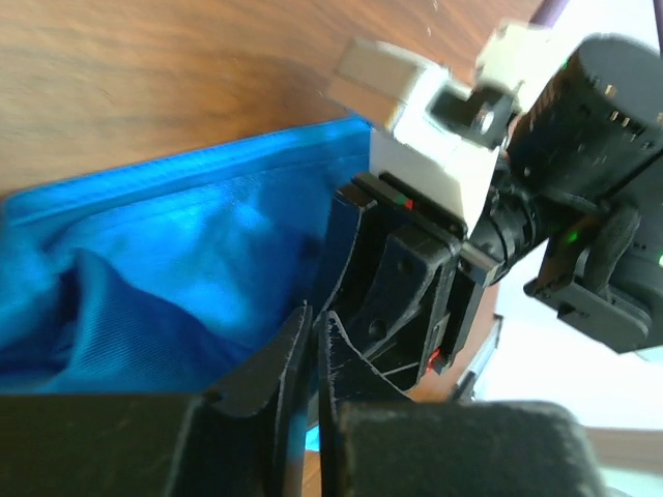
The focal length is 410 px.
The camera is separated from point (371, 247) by 171 millimeters.
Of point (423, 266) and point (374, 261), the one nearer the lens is point (423, 266).
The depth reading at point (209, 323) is 164 millimeters.
